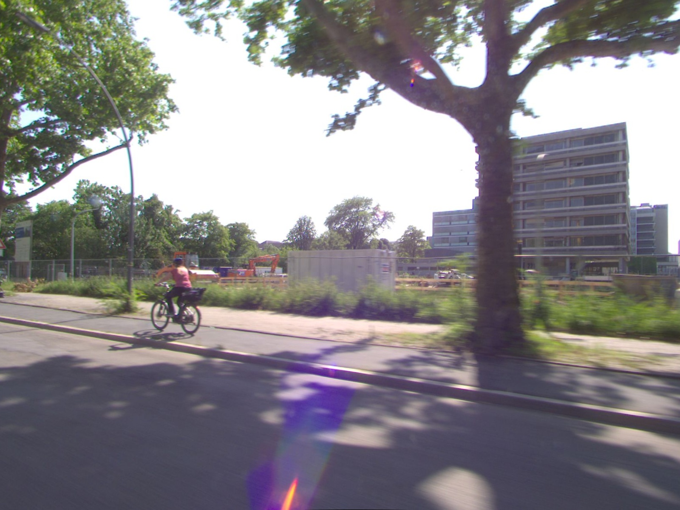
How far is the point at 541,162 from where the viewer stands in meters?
11.5

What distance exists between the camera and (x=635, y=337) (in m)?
9.02

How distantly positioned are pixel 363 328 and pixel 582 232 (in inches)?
3134

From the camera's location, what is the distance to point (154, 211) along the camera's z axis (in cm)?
5539

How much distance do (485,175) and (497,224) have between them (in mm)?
946

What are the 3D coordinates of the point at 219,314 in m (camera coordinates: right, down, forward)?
(-3.79, 1.82, 13.28)

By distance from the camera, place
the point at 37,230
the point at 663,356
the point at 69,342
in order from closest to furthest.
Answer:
the point at 663,356 < the point at 69,342 < the point at 37,230

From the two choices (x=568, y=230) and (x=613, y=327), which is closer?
(x=613, y=327)

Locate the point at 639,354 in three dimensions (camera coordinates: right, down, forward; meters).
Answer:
(5.30, 1.69, 7.17)

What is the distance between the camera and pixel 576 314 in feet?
33.0

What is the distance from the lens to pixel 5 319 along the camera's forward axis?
12.9 meters

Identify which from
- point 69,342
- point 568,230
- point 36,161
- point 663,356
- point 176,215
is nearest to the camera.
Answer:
point 663,356

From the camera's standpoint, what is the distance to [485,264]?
306 inches

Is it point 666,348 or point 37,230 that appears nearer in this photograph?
point 666,348

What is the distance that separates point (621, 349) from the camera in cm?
753

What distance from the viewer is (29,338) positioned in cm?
932

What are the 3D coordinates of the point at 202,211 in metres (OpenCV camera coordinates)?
(-21.09, -6.48, 65.38)

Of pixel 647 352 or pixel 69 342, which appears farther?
pixel 69 342

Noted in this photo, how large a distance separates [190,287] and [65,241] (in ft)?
154

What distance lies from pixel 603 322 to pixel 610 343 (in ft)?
4.92

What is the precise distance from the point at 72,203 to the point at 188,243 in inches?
623

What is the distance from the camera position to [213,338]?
362 inches

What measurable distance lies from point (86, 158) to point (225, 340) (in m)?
19.5
